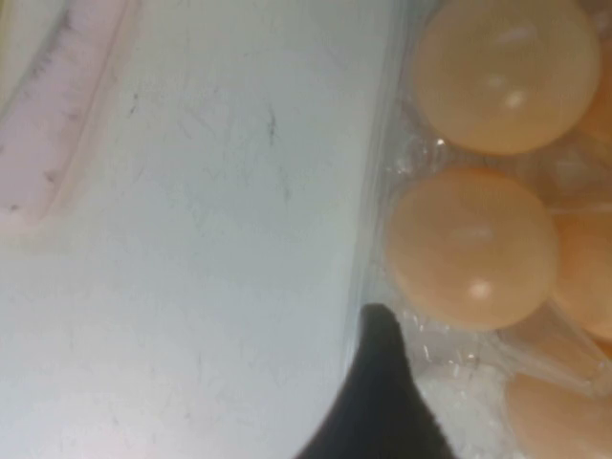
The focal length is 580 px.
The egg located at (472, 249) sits 14.5 cm from the camera.
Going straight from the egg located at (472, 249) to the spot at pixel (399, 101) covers 6.2 cm.
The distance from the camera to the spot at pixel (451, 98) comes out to 14.8 cm.
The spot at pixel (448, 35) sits 14.7 cm from the camera.
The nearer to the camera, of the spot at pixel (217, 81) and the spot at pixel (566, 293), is the spot at pixel (566, 293).
